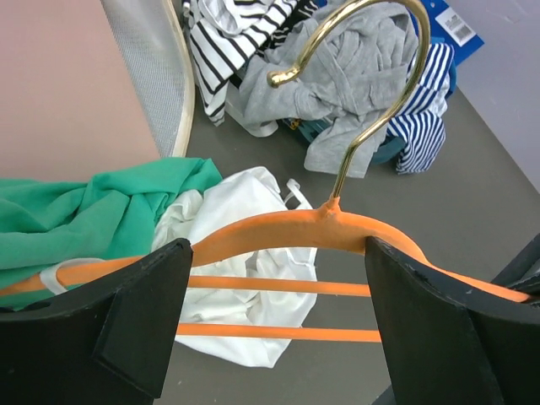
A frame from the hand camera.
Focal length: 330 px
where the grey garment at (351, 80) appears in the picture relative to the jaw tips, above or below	above
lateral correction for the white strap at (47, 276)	left
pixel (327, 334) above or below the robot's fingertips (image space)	below
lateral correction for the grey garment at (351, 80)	right
